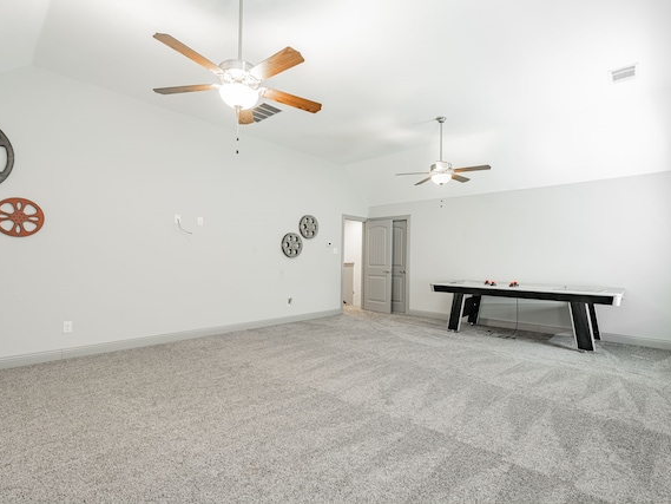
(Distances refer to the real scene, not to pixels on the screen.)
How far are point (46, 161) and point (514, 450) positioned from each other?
5.01 m

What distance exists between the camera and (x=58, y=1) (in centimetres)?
271

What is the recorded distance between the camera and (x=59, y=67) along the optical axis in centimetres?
371

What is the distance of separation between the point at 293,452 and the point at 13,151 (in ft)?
13.3

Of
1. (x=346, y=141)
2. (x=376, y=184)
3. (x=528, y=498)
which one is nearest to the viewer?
(x=528, y=498)

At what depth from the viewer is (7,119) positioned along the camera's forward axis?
3559 mm

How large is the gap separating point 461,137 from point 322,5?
348 cm

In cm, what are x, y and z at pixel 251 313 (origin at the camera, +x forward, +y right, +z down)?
(570, -135, 99)

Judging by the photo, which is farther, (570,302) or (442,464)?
(570,302)

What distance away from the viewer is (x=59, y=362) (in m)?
3.74

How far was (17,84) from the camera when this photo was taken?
360 centimetres

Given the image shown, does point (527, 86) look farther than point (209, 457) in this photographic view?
Yes

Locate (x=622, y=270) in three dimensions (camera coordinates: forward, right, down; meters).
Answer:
(5.05, 4.09, 0.27)

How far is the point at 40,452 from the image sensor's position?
6.75 feet

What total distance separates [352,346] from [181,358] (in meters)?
2.08

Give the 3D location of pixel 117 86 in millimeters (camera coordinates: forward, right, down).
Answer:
(4112, -2553, -1933)

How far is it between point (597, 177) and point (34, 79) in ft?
23.8

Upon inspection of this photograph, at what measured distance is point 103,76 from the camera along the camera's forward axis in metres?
3.87

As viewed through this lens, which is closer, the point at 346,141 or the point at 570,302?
the point at 570,302

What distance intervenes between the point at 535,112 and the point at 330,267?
4214 millimetres

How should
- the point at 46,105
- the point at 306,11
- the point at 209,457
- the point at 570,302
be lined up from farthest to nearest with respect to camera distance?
the point at 570,302 → the point at 46,105 → the point at 306,11 → the point at 209,457

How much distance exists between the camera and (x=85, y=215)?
404cm

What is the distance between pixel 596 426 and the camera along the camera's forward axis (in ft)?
8.18
